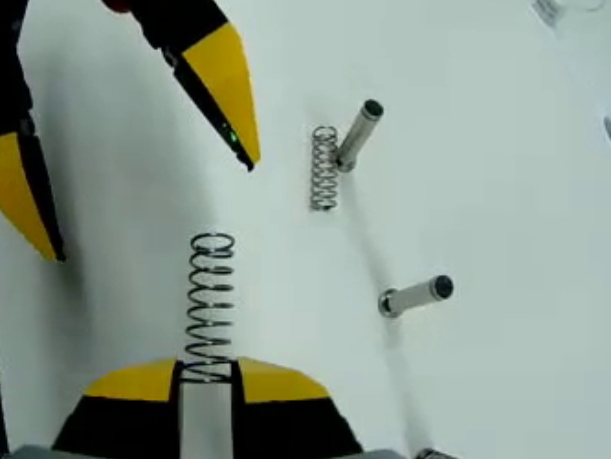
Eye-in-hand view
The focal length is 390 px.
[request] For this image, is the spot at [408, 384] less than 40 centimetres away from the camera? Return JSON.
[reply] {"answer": true}
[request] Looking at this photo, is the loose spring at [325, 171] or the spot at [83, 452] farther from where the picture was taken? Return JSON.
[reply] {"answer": "loose spring at [325, 171]"}
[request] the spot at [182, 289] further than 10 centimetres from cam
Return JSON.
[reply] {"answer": true}
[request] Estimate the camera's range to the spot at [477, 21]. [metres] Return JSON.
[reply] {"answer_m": 0.333}
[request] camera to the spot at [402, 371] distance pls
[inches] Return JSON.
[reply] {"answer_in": 8.3}
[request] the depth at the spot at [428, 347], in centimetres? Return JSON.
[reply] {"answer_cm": 21.9}
